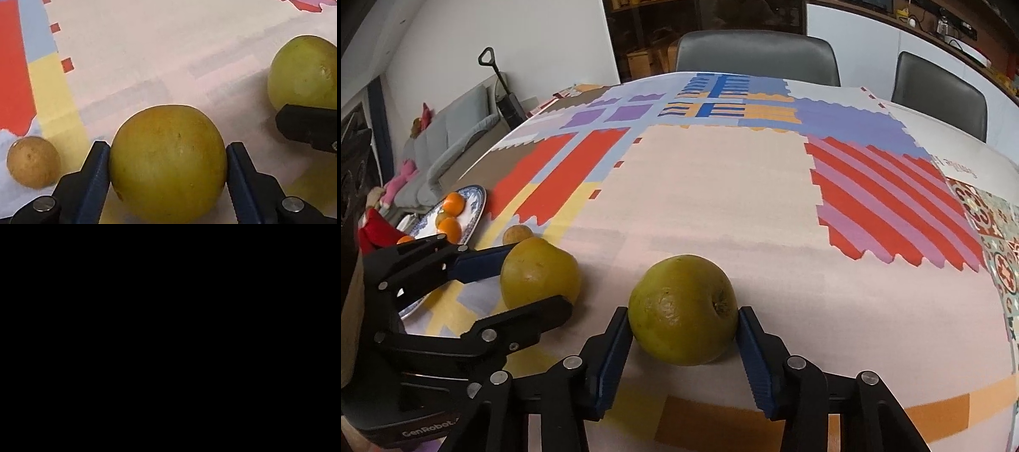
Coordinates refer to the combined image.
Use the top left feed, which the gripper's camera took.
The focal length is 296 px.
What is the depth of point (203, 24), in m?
0.221
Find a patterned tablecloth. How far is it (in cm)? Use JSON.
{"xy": [171, 8], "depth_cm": 23.8}
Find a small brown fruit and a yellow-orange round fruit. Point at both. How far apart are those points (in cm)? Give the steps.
Small brown fruit: at (33, 161), depth ≈ 12.4 cm
Yellow-orange round fruit: at (168, 165), depth ≈ 9.8 cm
Difference in the image plane ≈ 6.4 cm
Depth difference = 12.4 − 9.8 = 2.6 cm
Total distance = √(difference in the image plane² + depth difference²) = √(6.4² + 2.6²) = 6.9 cm
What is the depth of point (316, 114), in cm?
11.8
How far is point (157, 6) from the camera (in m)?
0.240
